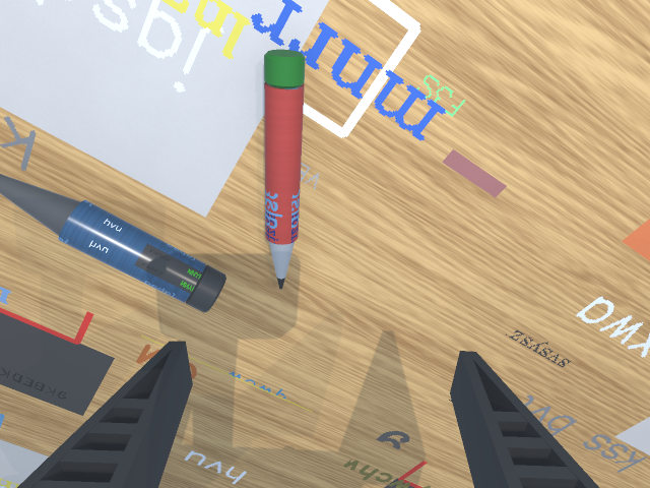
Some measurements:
Pixel (386, 192) is further than pixel (493, 48) by how much?
(A) 3.0 cm (B) 0.8 cm (C) 1.5 cm (D) 0.4 cm
A
What's nearer the camera in this picture, pixel (100, 253) or pixel (174, 7)?
(A) pixel (100, 253) (B) pixel (174, 7)
B
Depth reading at the marker at (282, 153)?
(A) 8.6 cm (B) 15.2 cm
B
Tell me which of pixel (228, 163) and pixel (472, 302) is more distant from the lens.
(A) pixel (472, 302) (B) pixel (228, 163)
A
Work out how far pixel (525, 251) is from the camera's viewpoint.
(A) 9.0 cm (B) 18.3 cm
B
